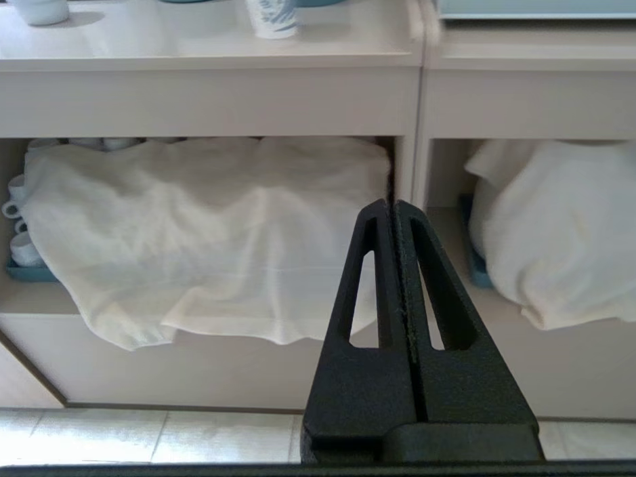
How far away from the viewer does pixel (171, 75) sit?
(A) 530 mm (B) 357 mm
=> A
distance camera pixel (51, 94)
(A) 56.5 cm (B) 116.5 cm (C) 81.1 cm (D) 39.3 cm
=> A
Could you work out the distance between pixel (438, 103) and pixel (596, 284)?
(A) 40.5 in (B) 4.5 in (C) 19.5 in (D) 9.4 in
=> C
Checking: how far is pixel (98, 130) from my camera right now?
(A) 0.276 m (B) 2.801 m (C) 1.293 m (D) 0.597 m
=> D
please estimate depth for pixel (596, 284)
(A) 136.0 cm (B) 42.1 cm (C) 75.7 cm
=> C
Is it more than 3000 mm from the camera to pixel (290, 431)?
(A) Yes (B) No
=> B
